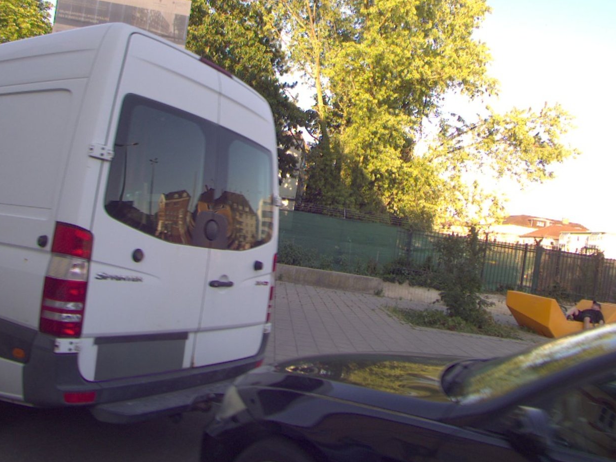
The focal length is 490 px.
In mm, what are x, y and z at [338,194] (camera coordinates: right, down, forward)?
(1778, -2035, 28939)

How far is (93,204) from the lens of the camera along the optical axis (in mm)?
2683

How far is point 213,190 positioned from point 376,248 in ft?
49.5

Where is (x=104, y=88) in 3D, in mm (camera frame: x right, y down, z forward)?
(-1144, -771, 2773)

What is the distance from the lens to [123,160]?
2755mm

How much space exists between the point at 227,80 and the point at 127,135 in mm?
973

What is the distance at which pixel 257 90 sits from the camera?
12.7 feet

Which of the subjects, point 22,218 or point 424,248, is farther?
point 424,248

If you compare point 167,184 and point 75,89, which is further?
point 167,184

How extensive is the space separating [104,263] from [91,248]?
0.34 feet

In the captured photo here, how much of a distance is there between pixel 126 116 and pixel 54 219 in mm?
685

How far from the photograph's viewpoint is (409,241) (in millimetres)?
18160

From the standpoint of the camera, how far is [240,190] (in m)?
4.27

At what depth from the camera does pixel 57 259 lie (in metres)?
2.67

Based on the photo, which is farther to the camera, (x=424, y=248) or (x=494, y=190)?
(x=494, y=190)

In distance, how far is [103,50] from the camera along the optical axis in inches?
112

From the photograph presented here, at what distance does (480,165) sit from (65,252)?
33430 millimetres

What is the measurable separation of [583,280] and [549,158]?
43.2 ft

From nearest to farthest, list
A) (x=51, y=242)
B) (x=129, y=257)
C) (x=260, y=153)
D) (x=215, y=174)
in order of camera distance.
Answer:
(x=51, y=242), (x=129, y=257), (x=215, y=174), (x=260, y=153)

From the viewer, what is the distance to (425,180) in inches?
1157

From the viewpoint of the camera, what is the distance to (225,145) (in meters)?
3.34

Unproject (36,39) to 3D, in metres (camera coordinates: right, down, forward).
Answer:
(-1.83, -1.24, 3.33)

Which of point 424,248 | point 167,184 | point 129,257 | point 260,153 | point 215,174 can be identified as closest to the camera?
point 129,257
